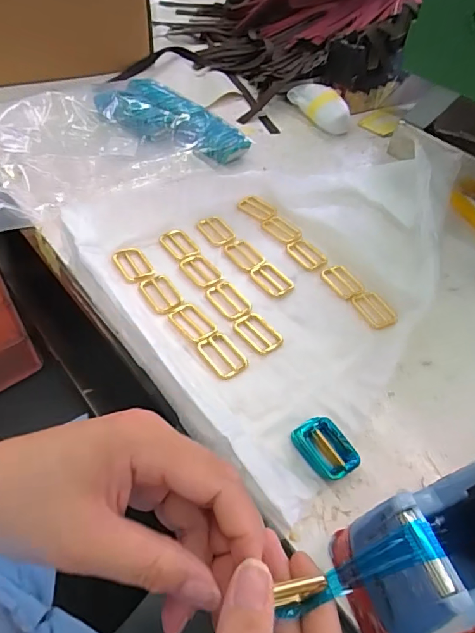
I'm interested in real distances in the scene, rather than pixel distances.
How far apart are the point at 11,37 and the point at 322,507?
3.345ft

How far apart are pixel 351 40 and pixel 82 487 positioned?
718 mm

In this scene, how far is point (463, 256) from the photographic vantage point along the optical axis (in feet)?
1.662

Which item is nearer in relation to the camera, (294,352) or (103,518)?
(103,518)

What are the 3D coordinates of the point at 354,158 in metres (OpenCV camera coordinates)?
(0.168, -0.227, 0.651)

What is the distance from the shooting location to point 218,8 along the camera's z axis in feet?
3.306

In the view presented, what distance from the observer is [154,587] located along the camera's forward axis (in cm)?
20.6

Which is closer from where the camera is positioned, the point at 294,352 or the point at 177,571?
the point at 177,571

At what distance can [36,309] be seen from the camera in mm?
1325

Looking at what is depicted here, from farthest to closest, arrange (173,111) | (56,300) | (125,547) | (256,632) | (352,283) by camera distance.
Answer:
(56,300)
(173,111)
(352,283)
(125,547)
(256,632)

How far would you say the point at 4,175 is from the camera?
52.9 centimetres

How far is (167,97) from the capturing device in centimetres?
63.9

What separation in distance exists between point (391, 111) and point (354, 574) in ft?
2.342

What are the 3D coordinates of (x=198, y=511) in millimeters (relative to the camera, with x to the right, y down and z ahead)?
(-21, 106, 247)

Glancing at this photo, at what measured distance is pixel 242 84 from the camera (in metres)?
0.744

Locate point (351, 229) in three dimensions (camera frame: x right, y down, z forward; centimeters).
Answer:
(13.0, -9.9, 51.6)

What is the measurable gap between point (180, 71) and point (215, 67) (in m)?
0.064

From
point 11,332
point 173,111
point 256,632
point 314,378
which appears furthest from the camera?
point 11,332

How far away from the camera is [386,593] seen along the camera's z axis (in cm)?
24.5

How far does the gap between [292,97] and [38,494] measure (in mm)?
681

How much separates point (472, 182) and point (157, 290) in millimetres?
434

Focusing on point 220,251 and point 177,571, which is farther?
point 220,251

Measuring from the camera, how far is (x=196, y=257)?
1.552ft
